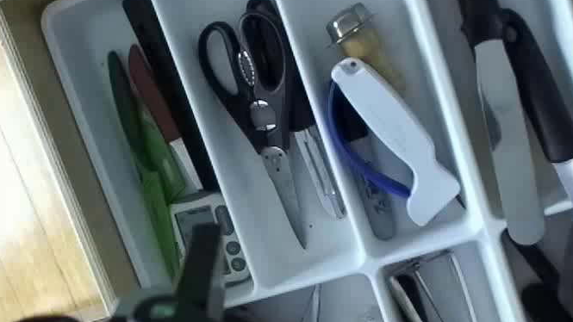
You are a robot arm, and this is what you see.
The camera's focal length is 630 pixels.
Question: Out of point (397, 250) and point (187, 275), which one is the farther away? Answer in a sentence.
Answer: Between point (397, 250) and point (187, 275), the greater distance from the camera belongs to point (397, 250).

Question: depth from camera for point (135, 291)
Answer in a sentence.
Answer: The distance from the camera to point (135, 291) is 20.6 in.

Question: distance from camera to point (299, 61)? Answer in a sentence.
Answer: Point (299, 61) appears at a camera distance of 19.3 in.

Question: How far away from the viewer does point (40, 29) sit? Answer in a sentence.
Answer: The scene depth at point (40, 29) is 20.9 in.

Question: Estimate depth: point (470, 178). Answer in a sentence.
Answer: Point (470, 178) has a depth from the camera of 18.8 in.

